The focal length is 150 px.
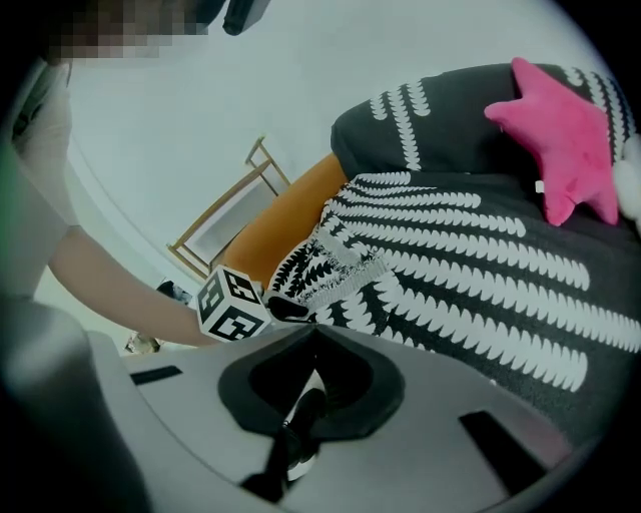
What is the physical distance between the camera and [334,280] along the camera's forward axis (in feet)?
1.005

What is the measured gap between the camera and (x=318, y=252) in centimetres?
38.0

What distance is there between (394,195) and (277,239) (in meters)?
0.372

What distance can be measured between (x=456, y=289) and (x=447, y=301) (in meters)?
0.023

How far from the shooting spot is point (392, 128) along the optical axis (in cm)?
37.2

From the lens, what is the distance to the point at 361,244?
1.015 ft

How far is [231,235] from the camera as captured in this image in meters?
0.941

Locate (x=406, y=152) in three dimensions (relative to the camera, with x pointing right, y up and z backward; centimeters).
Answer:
(27.3, 31.8, -39.2)

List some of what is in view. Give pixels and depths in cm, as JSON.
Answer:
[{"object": "marker cube", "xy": [232, 304], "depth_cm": 14.7}]

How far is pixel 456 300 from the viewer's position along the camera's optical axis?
161 mm

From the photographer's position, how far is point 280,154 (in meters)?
0.879

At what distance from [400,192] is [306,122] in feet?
1.889

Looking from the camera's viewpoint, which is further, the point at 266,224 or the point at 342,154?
the point at 342,154

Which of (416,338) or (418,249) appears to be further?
(418,249)

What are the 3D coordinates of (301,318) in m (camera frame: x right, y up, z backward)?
(-0.038, -0.137, -0.300)

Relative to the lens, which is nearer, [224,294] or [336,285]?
[224,294]

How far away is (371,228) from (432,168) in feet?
0.968

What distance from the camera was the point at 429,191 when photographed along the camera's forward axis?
1.067ft
